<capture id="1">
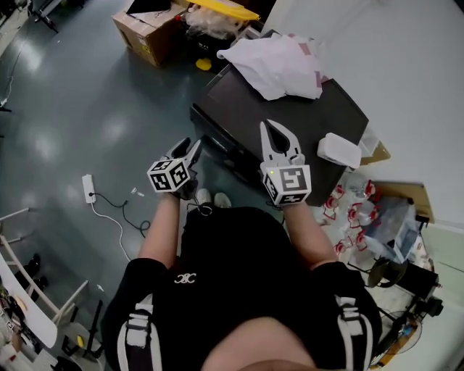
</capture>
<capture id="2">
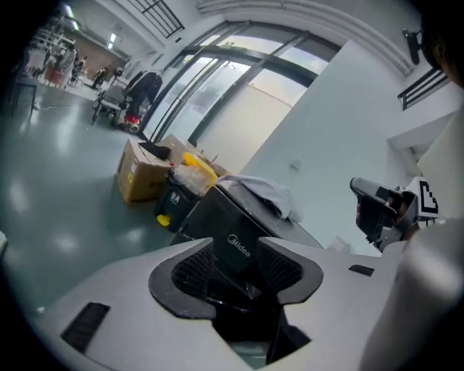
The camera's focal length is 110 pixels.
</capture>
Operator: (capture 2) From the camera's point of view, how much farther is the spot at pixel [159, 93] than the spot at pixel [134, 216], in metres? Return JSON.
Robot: {"result_m": 1.03}
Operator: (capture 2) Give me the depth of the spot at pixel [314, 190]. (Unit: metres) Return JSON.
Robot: {"result_m": 0.93}
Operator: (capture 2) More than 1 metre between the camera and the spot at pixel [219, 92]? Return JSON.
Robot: {"result": true}
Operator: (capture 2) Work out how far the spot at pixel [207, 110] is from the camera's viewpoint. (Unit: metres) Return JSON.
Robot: {"result_m": 1.51}
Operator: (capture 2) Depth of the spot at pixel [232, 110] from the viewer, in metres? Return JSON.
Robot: {"result_m": 1.45}
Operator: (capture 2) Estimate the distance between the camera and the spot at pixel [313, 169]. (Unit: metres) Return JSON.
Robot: {"result_m": 0.92}
